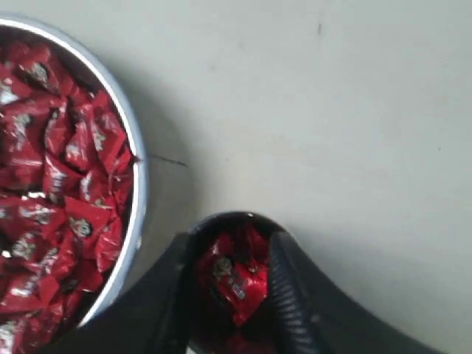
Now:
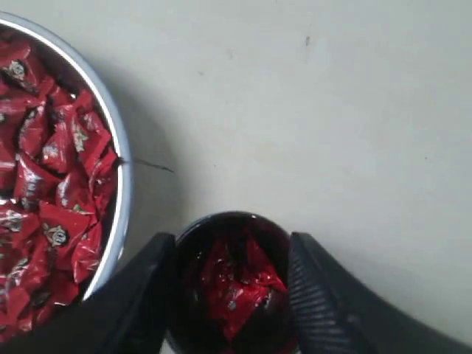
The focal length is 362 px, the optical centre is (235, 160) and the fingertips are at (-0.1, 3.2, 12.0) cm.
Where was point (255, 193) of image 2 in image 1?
[265, 187]
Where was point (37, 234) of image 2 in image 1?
[64, 227]
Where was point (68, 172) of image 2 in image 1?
[89, 169]
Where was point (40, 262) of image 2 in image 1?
[67, 252]
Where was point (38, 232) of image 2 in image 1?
[65, 225]
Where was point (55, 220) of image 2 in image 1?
[80, 214]
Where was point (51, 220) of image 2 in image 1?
[76, 213]
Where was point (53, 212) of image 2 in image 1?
[78, 207]
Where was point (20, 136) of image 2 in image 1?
[45, 136]
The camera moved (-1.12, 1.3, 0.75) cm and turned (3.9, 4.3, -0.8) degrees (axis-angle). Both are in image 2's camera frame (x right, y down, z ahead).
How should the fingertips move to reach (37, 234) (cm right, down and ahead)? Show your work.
Same point in image 1: (64, 227)
Lens distortion: small
With the camera's turn undone = (64, 227) rotated by (-3.9, -4.3, 0.8) degrees = (25, 253)
Shift in y = 253 - 234 = 19 px
Pixels from centre = 253 - 160 = 93 px
Depth = (focal length × move down - pixels from centre × move ahead) / shift = (362 × 1.3 - 93 × 0.75) / 19 = (470.6 - 69.75) / 19 = 400.85 / 19 = 21.1 cm
Right of the camera = (x - centre x) × depth / focal length = (37 - 235) × 21.1 / 362 = -11.5 cm
Down from the camera = (y - centre y) × depth / focal length = (234 - 160) × 21.1 / 362 = 4.3 cm
Offset = (right, down, depth) - fingertips = (-11.5, 4.3, 21.1) - (-0.1, 3.2, 12.0) = (-11.4, 1.1, 9.1) cm
If I closed now, would that point be between the fingertips? no
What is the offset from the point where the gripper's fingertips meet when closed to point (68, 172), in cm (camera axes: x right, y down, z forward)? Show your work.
Same point in image 1: (89, 169)
Lens distortion: small
With the camera's turn undone = (89, 169) rotated by (-3.9, -4.3, 0.8) degrees = (55, 192)
Shift in y = 192 - 172 = 20 px
Pixels from centre = 192 - 160 = 32 px
Depth = (focal length × move down - pixels from centre × move ahead) / shift = (362 × 1.3 - 32 × 0.75) / 20 = (470.6 - 24) / 20 = 446.6 / 20 = 22.3 cm
Right of the camera = (x - centre x) × depth / focal length = (68 - 235) × 22.3 / 362 = -10.3 cm
Down from the camera = (y - centre y) × depth / focal length = (172 - 160) × 22.3 / 362 = 0.7 cm
Offset = (right, down, depth) - fingertips = (-10.3, 0.7, 22.3) - (-0.1, 3.2, 12.0) = (-10.2, -2.5, 10.3) cm
If I closed now, would that point be between the fingertips? no
